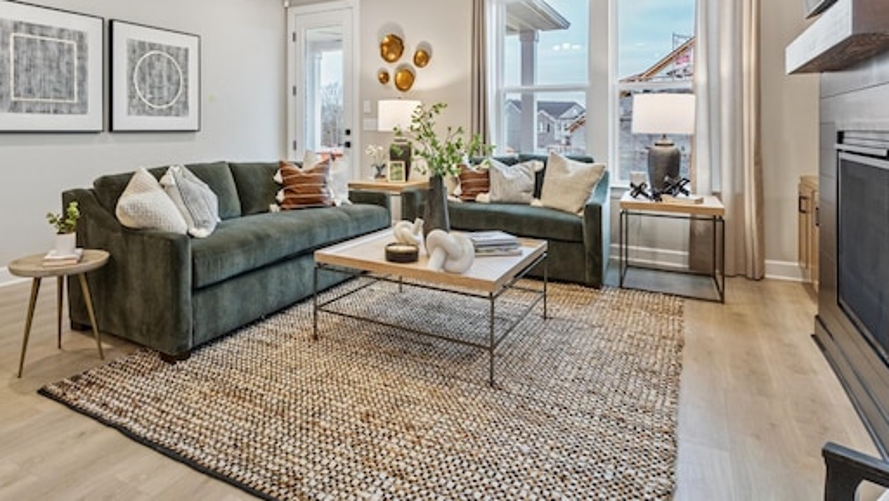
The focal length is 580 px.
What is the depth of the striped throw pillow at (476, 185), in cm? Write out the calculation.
Edges: (473, 166), (473, 201)
Actual span ~ 26.8 cm
Apparent span = 201 - 166 = 35 px
Distance = focal length * actual span / apparent span = 580 * 26.8 / 35 = 444.1 cm
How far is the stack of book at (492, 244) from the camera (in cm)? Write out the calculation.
Edges: (472, 243), (521, 243)
Actual span ~ 23.6 cm
Apparent span = 521 - 472 = 49 px
Distance = focal length * actual span / apparent span = 580 * 23.6 / 49 = 279.3 cm
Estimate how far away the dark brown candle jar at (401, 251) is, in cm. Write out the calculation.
Edges: (384, 251), (419, 254)
Actual span ~ 15.8 cm
Apparent span = sqrt((419 - 384)**2 + (254 - 251)**2) = 35 px
Distance = focal length * actual span / apparent span = 580 * 15.8 / 35 = 261.8 cm
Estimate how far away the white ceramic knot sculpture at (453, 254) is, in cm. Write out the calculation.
Edges: (426, 251), (474, 251)
Actual span ~ 20.8 cm
Apparent span = 474 - 426 = 48 px
Distance = focal length * actual span / apparent span = 580 * 20.8 / 48 = 251.3 cm
